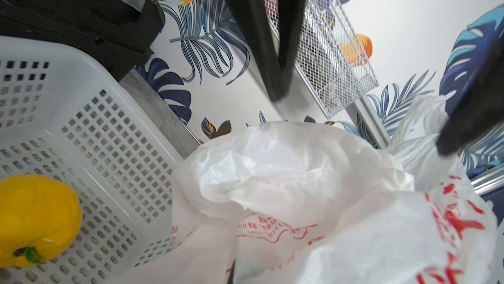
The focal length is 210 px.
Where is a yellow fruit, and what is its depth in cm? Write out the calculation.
Location: (17, 220)
Edge pixels: (17, 175), (21, 267)
Size in the image = sqrt((21 - 17)**2 + (267 - 175)**2) = 92 px
Physical size ~ 7.6 cm
Depth = focal length * physical size / size in the image = 210 * 7.6 / 92 = 17.3 cm
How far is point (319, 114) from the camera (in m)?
0.562
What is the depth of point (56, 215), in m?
0.184
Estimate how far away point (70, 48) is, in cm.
23.2
